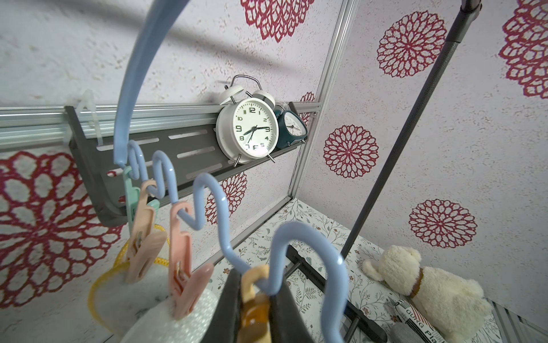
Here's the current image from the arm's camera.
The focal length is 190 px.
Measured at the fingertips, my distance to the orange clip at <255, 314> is 2.5cm.
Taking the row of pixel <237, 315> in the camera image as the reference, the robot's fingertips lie above it.
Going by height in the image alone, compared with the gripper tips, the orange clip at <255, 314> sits lower.
